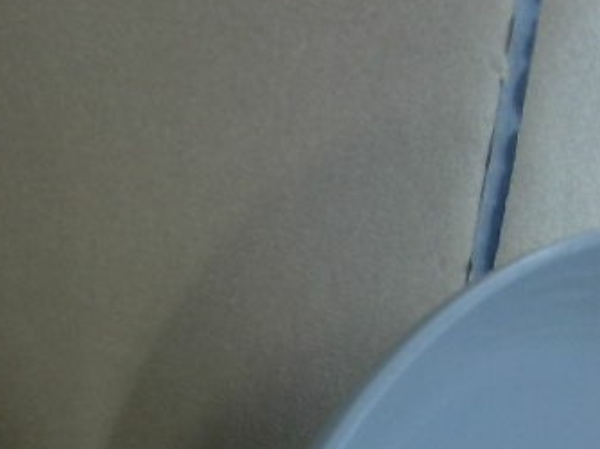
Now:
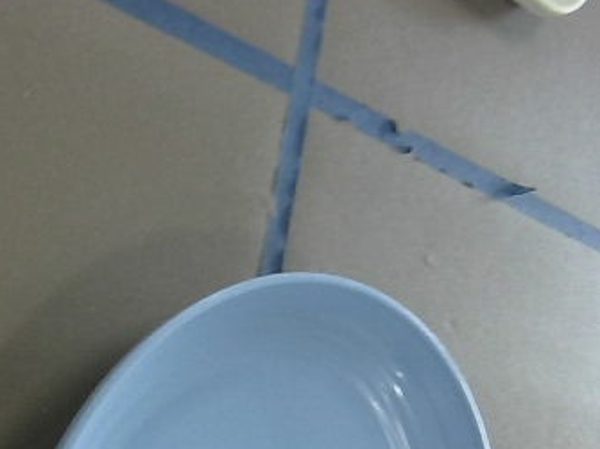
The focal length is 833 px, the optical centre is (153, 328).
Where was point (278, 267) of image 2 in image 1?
[511, 156]
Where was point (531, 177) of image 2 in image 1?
out of view
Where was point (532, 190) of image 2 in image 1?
out of view
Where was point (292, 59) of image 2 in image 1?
out of view
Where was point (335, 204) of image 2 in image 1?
[577, 72]
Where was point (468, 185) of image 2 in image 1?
out of view
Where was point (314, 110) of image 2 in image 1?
out of view
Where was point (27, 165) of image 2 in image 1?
out of view
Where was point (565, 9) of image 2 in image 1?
out of view
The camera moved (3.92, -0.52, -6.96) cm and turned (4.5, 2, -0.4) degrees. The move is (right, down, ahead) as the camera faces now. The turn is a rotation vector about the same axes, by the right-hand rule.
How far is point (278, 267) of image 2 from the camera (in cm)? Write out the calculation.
Same point in image 1: (511, 156)
Lens distortion: small
With the camera's turn undone = (511, 156) rotated by (-4.5, -2, 0.4) degrees = (474, 228)
Parallax in x = 474 - 278 = 196 px
Pixels from centre = 474 - 153 = 321 px
Depth = (focal length × move right - pixels from centre × move ahead) / parallax = (833 × 3.92 - 321 × (-6.96)) / 196 = (3265.36 - (-2234.16)) / 196 = 5499.52 / 196 = 28.1 cm
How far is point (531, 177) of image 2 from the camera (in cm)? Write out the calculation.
Same point in image 1: out of view, so can't triangulate
Estimated depth ≈ 36.4 cm
